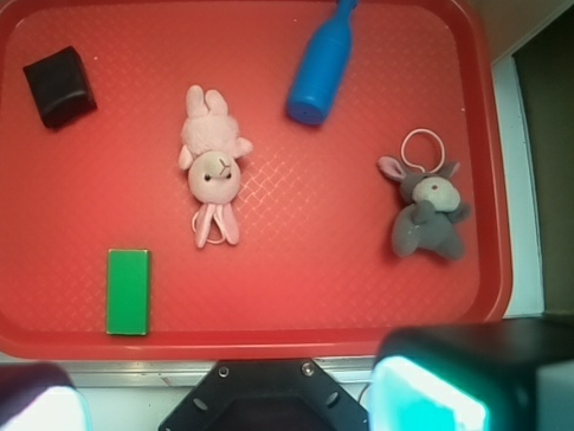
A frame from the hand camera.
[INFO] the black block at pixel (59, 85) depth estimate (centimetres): 29.2
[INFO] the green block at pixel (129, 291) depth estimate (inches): 11.1
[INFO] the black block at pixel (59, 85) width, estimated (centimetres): 4.4
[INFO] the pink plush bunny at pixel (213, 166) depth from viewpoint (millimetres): 280
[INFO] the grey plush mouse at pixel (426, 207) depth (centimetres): 27.0
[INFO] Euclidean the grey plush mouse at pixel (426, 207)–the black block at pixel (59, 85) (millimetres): 286
